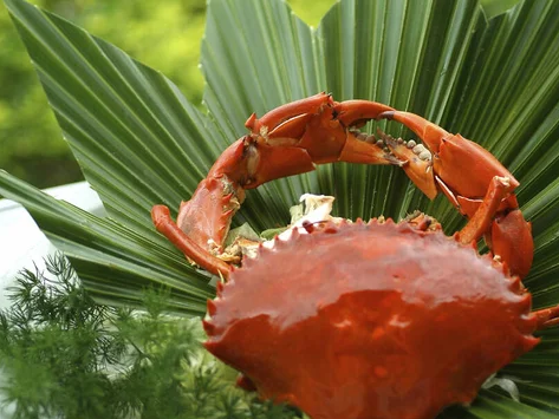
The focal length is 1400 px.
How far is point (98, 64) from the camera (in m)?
0.730
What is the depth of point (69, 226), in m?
0.634
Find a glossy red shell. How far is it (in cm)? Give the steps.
Pixel: (370, 323)
Opposite edges: (205, 326), (528, 323)
Span in the image = √((528 - 205)² + (326 - 323)²) = 323 px
True span ≈ 13.5 cm
Depth = focal length × true span / span in the image = 1400 × 13.5 / 323 = 58.5 cm
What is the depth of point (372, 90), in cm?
76.4
